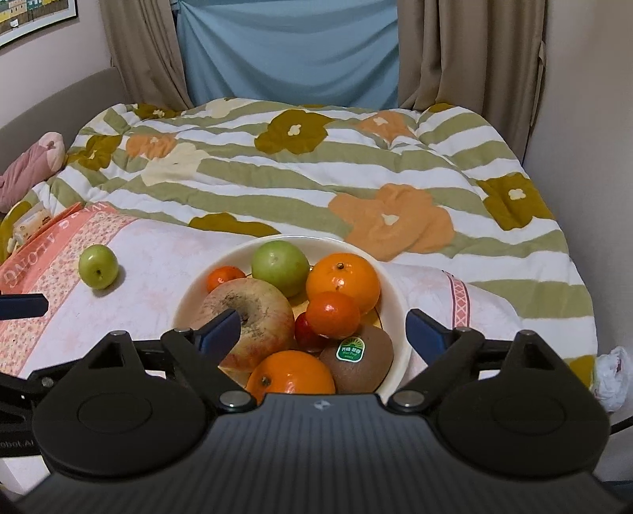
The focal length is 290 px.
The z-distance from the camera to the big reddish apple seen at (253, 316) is 7.7 inches.
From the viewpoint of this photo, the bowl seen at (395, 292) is 9.5 inches away.
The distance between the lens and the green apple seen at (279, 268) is 9.9 inches.
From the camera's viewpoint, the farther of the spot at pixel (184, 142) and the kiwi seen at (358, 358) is the spot at pixel (184, 142).
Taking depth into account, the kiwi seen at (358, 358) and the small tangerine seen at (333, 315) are 1.4 inches apart.
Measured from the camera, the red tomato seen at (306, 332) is 8.2 inches away.
